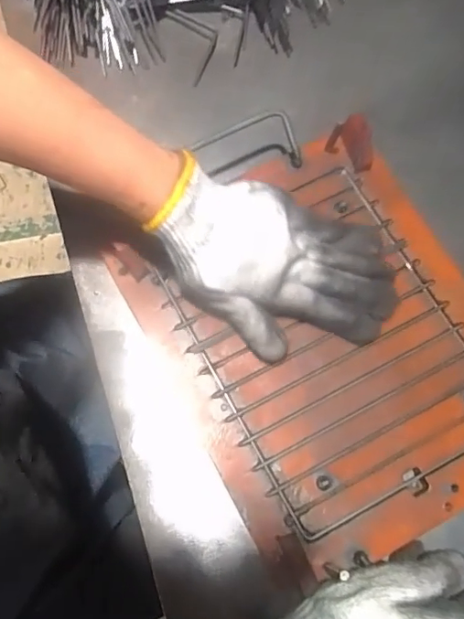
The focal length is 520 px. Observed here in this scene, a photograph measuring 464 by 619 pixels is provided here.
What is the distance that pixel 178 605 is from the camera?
34.8 cm

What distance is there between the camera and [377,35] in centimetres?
52.0

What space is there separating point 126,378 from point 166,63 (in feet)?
0.977

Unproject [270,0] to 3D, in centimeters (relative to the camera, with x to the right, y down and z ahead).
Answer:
(3.2, -28.1, 50.6)

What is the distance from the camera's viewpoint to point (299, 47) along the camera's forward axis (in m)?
0.511

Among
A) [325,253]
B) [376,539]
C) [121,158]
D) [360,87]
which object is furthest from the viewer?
[360,87]

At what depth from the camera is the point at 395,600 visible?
30.9 centimetres

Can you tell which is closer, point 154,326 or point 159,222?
point 159,222

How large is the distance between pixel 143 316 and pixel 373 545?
0.235 m

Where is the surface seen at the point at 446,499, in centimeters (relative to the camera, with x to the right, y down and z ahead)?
(15.1, 13.7, 37.8)

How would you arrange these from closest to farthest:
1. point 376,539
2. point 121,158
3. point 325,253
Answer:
point 121,158 → point 376,539 → point 325,253

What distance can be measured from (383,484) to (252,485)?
0.307 ft

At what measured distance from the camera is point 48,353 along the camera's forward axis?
20.60 inches

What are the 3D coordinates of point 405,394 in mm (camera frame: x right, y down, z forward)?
(128, 65, 399)

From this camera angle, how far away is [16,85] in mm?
278

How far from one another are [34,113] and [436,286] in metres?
0.319

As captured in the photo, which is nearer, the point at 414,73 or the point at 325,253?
the point at 325,253

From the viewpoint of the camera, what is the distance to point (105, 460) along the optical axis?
559 millimetres

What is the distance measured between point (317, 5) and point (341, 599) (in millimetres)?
505

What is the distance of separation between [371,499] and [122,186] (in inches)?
10.83

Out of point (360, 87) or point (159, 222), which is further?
point (360, 87)

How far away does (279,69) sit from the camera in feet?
1.646

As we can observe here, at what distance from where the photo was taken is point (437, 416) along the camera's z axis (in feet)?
1.294
